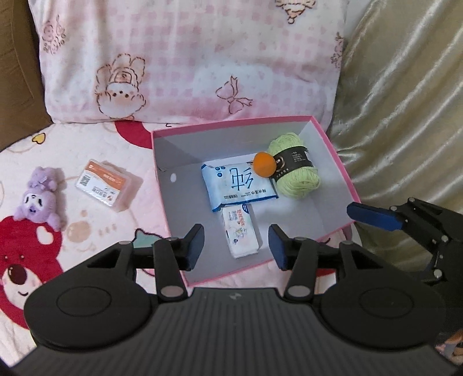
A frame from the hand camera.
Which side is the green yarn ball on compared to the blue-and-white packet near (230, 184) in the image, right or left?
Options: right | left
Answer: right
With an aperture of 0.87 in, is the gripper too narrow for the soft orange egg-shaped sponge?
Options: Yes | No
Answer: Yes
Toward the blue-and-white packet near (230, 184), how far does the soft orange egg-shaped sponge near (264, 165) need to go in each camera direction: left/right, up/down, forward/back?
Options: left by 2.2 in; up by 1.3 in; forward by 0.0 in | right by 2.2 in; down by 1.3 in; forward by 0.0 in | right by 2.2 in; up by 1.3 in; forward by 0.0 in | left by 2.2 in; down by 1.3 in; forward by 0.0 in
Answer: left by 2.2 in; down by 1.3 in; forward by 0.0 in
